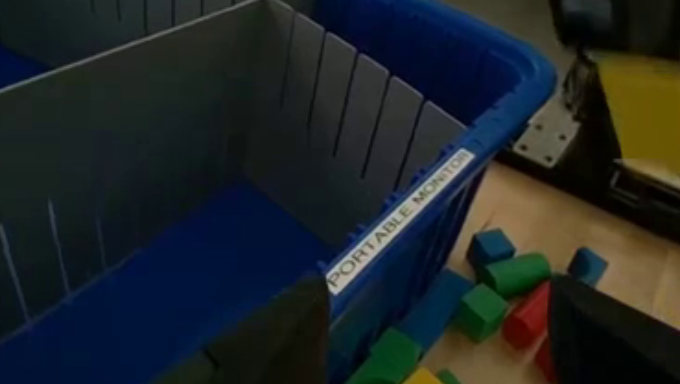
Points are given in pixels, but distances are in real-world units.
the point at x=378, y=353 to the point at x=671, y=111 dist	270mm
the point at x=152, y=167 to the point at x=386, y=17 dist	217mm
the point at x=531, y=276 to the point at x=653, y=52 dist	287mm
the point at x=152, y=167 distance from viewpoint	454mm
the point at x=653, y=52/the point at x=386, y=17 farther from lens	The point at x=386, y=17
